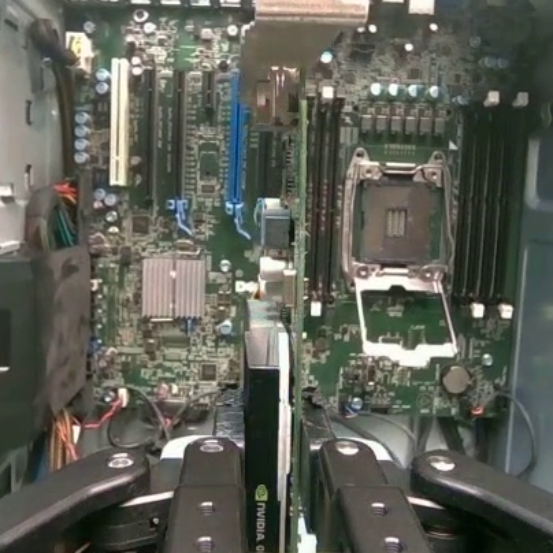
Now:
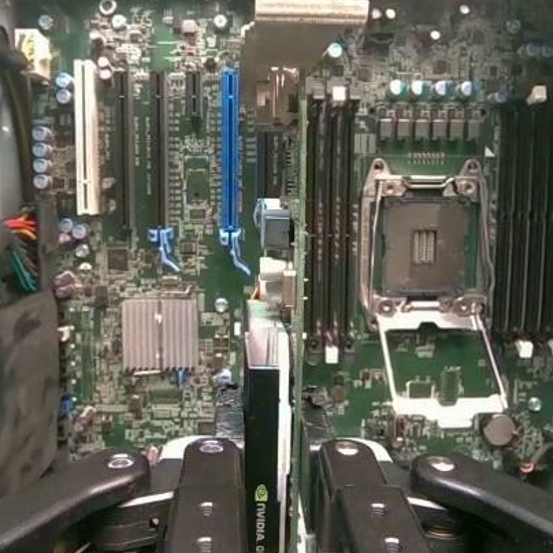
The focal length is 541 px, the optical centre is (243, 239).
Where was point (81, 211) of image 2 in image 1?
[113, 182]
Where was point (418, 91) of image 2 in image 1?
[394, 92]
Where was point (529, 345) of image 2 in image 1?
[481, 307]
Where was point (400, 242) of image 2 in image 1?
[376, 218]
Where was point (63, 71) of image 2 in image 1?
[102, 67]
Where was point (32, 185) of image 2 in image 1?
[72, 160]
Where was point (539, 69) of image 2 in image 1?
[497, 78]
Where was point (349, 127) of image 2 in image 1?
[336, 121]
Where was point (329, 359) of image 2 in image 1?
[313, 312]
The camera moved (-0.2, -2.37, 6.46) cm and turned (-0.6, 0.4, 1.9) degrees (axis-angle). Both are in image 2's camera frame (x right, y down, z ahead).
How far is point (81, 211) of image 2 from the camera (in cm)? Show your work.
Match in image 1: (113, 182)
Lens distortion: small
With the camera's turn undone = (113, 182) rotated by (0.6, -0.4, -1.9) degrees = (107, 181)
Parallax in y = 181 - 211 = -30 px
Pixels from centre = 181 - 239 = -58 px
Depth = (focal length · move down - pixels from centre · move ahead) / parallax = (541 · (-2.37) - (-58) · 6.46) / (-30) = (-1282.17 - (-374.68)) / (-30) = -907.49 / (-30) = 30.2 cm
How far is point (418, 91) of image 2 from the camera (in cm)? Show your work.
Match in image 1: (394, 92)
Lens distortion: small
With the camera's turn undone = (394, 92) rotated by (0.6, -0.4, -1.9) degrees = (385, 81)
Parallax in x = 385 - 418 = -33 px
Pixels from centre = 385 - 243 = 142 px
Depth = (focal length · move right - pixels from centre · move ahead) / parallax = (541 · (-0.2) - 142 · 6.46) / (-33) = (-108.2 - 917.32) / (-33) = -1025.52 / (-33) = 31.1 cm
